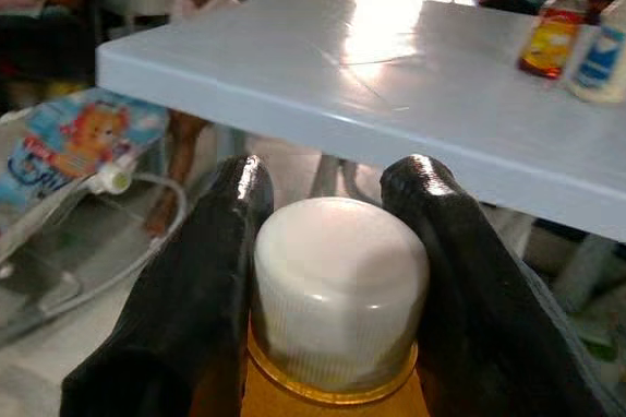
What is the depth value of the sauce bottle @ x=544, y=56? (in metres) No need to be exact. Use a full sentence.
The z-distance from the camera to the sauce bottle @ x=544, y=56 is 0.53 metres.

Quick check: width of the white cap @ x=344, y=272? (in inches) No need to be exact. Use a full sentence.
The estimated width of the white cap @ x=344, y=272 is 1 inch.

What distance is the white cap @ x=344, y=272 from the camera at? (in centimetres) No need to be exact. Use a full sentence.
The white cap @ x=344, y=272 appears at a camera distance of 7 centimetres.

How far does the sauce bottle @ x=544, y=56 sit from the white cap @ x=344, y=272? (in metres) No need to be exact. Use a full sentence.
The distance separating the white cap @ x=344, y=272 and the sauce bottle @ x=544, y=56 is roughly 0.57 metres.

